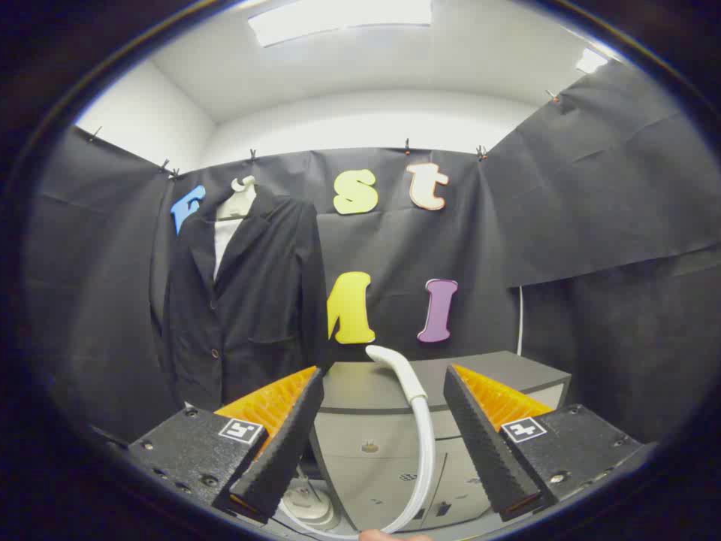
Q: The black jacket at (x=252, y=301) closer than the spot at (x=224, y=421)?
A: no
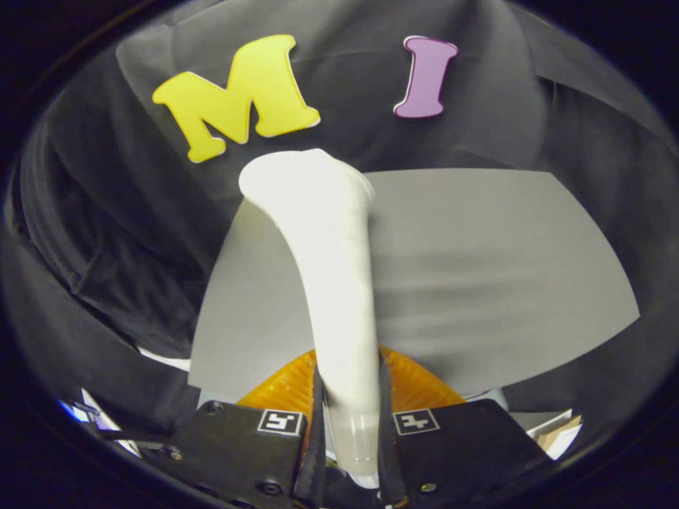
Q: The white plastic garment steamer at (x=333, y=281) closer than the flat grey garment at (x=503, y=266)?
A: yes
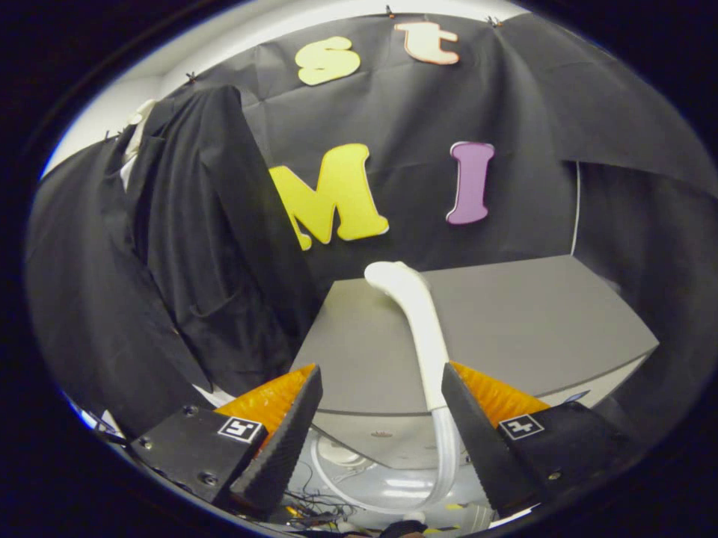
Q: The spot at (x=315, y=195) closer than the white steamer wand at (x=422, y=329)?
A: no
